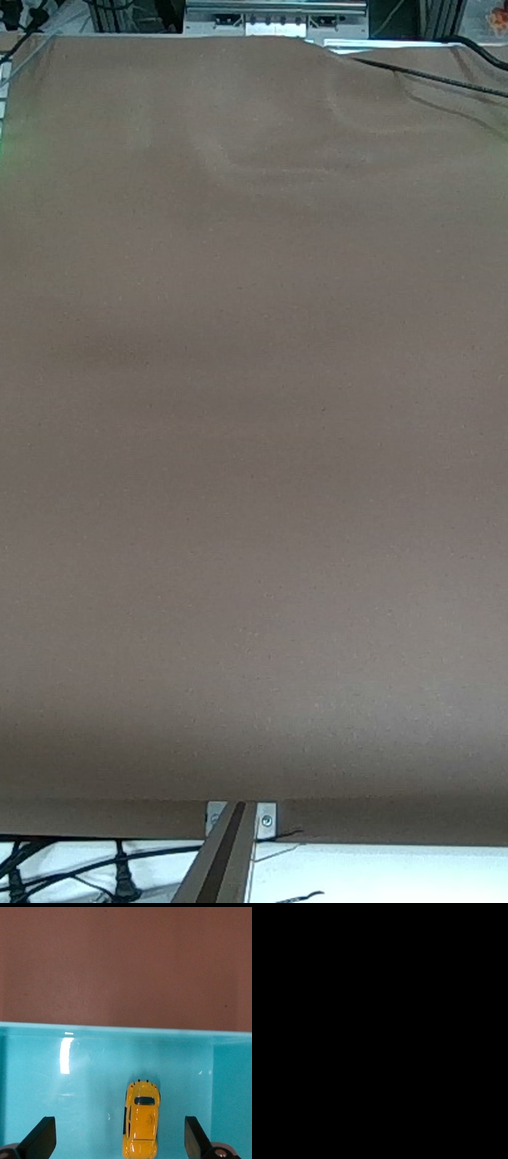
**I'd like the distance from the camera to the point at x=12, y=1151.**
10.8 cm.

**How far is the car at x=141, y=1118 from me, looking through this camera?**
25.0 cm.

**Distance between the car at x=141, y=1118 and the bin at x=31, y=1069 please**
15.4 cm.

**Find out if the bin at x=31, y=1069 is farther than 60 cm from the camera**
No.

**Where along the depth axis is the point at x=233, y=970, counting from the camera?**
30.6 cm.

